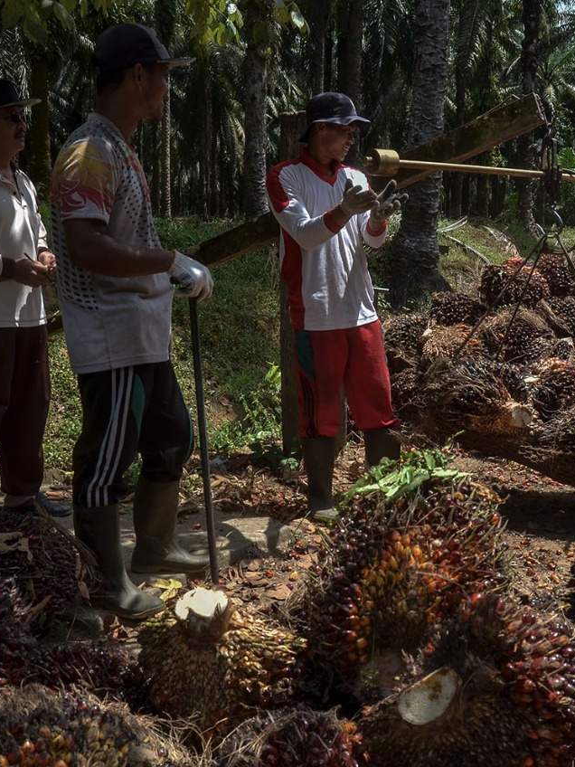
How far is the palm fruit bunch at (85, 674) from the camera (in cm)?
254.1
